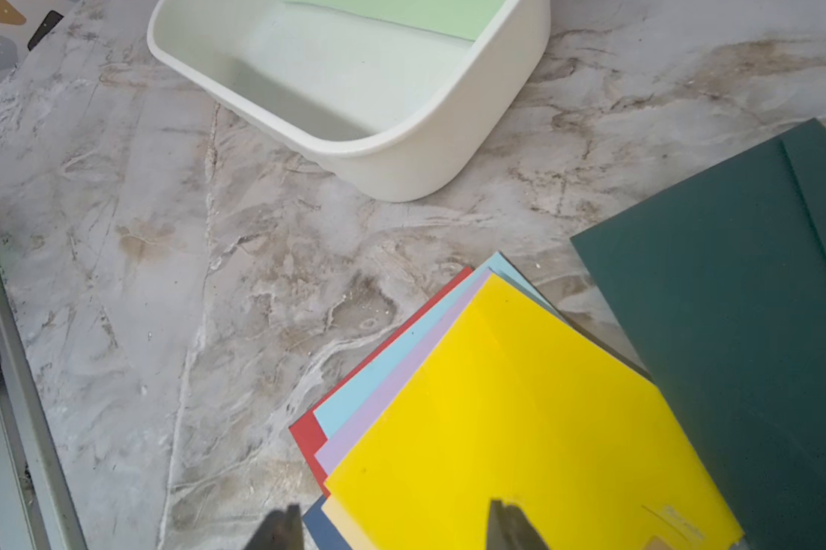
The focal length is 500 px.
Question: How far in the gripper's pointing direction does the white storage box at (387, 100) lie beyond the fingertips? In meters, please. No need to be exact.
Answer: Approximately 0.25 m

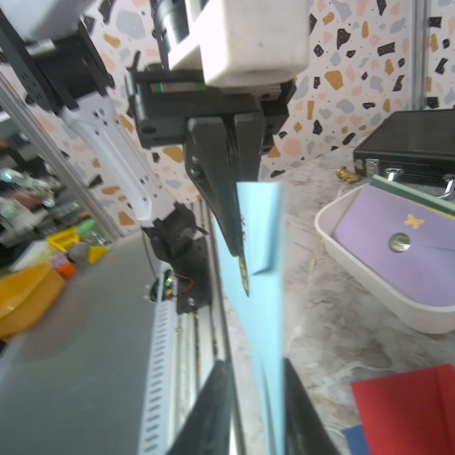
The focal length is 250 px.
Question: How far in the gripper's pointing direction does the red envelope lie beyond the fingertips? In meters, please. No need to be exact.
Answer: Approximately 0.09 m

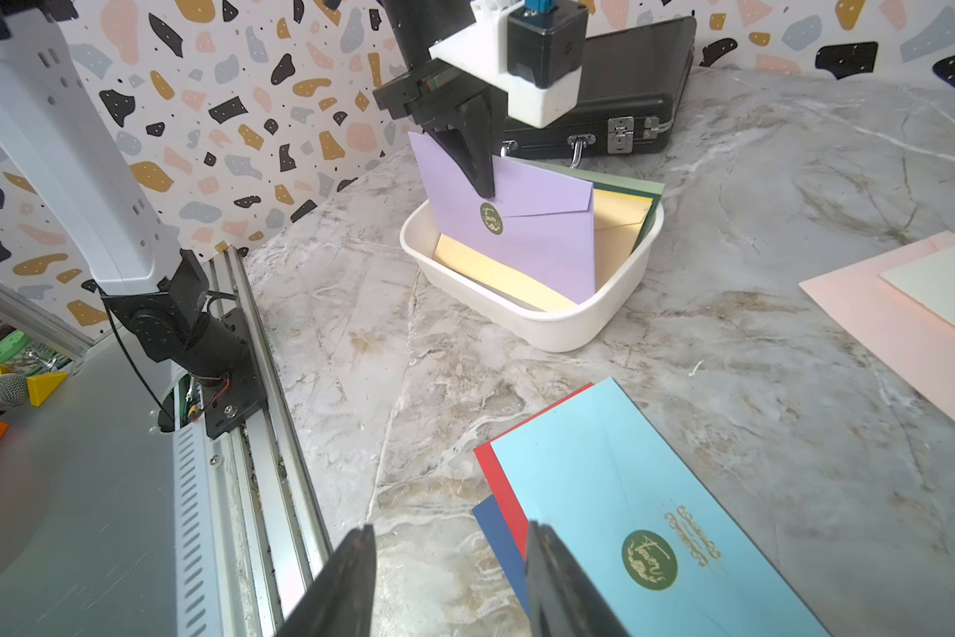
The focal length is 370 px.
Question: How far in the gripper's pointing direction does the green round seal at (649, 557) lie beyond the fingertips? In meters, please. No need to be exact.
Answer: Approximately 0.09 m

